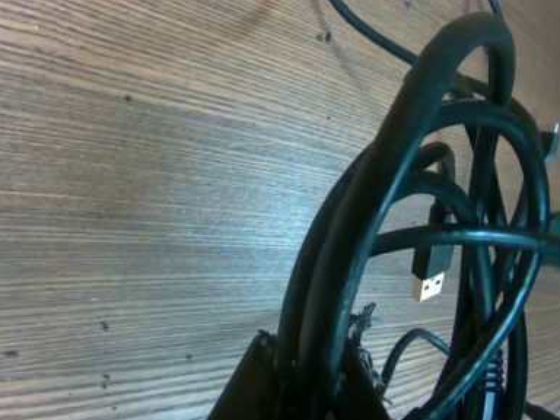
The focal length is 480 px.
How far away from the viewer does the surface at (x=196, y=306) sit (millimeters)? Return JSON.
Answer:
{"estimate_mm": 243}
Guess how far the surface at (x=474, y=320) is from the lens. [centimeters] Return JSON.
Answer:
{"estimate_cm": 13.1}
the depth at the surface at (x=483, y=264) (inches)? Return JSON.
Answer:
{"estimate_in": 4.9}
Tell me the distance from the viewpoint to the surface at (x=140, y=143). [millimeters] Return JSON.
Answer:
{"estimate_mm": 215}
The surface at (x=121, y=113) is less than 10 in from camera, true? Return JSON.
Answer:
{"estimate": true}
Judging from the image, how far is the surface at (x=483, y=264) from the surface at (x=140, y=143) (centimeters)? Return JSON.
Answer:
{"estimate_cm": 15.4}
